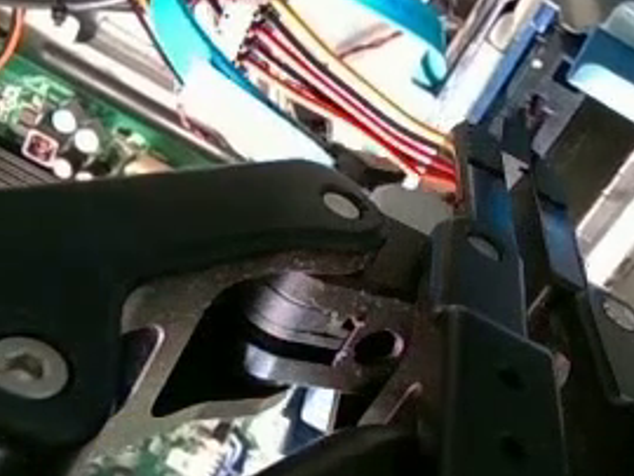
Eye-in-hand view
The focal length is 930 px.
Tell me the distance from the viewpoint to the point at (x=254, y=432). 15.2 inches.
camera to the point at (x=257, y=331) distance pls 4.5 inches.
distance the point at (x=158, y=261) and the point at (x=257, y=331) 1.0 inches.
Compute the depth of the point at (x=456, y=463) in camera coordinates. 3.1 inches.
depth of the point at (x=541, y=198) 5.7 inches.
